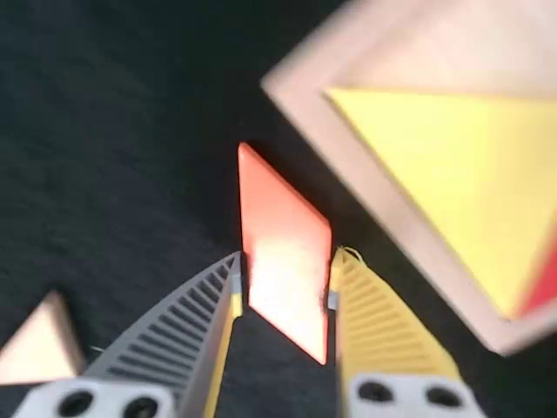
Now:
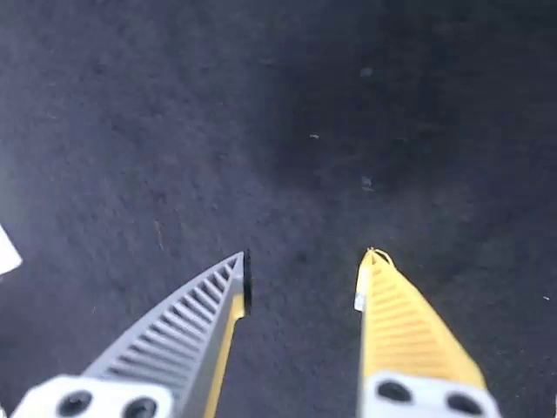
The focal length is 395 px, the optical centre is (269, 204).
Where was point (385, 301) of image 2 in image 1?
on the gripper
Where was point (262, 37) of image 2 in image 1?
out of view
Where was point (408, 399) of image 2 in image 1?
on the gripper
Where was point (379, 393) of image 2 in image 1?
on the gripper
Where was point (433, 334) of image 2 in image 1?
on the gripper
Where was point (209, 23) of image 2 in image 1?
out of view
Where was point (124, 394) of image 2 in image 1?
on the gripper
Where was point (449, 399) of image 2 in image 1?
on the gripper
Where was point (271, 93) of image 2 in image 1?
out of view
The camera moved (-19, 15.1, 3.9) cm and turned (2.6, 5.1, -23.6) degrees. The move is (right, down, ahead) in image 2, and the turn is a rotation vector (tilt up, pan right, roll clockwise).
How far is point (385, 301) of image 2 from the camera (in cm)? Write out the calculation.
In image 1: it moves with the camera, so can't triangulate
Depth ≈ 10.7 cm
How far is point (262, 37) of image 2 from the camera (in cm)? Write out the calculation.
In image 1: out of view, so can't triangulate
Depth ≈ 13.7 cm
